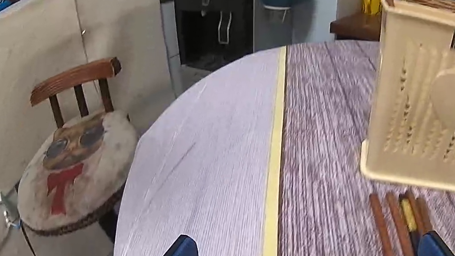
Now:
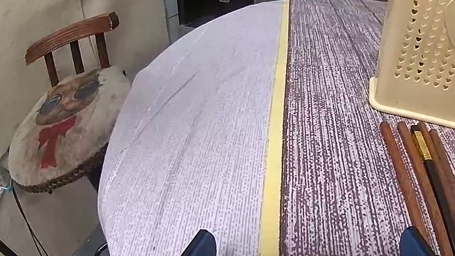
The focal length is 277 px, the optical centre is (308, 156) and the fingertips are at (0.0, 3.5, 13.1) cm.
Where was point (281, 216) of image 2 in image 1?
out of view
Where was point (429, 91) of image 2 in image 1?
[417, 159]
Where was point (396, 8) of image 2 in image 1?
[384, 85]
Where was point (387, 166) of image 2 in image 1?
[374, 239]
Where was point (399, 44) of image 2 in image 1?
[387, 119]
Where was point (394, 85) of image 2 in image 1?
[383, 156]
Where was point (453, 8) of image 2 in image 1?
[438, 84]
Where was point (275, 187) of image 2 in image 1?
out of view
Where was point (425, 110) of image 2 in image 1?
[414, 175]
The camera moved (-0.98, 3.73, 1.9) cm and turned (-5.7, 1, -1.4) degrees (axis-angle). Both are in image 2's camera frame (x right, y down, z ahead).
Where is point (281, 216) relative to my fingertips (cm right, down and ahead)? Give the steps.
Match in image 1: out of view, so can't triangulate
Depth ≈ 15.5 cm
Right of the camera = (x - centre x) · depth / focal length = (281 - 308) · 15.5 / 277 = -1.5 cm
Down from the camera = (y - centre y) · depth / focal length = (216 - 156) · 15.5 / 277 = 3.4 cm
From the fingertips = (right, down, depth) - fingertips = (-1.5, 3.4, 15.5) - (0.0, 3.5, 13.1) = (-1.5, -0.1, 2.4) cm
Between the fingers? no
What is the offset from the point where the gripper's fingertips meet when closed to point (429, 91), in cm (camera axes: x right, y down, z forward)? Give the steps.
Match in image 1: (417, 159)
Lens distortion: too large to triangulate
Depth ≈ 21.4 cm
Right of the camera ≈ 10.3 cm
Down from the camera ≈ -5.5 cm
From the fingertips = (right, down, depth) - fingertips = (10.3, -5.5, 21.4) - (0.0, 3.5, 13.1) = (10.3, -9.0, 8.3) cm
Between the fingers? no
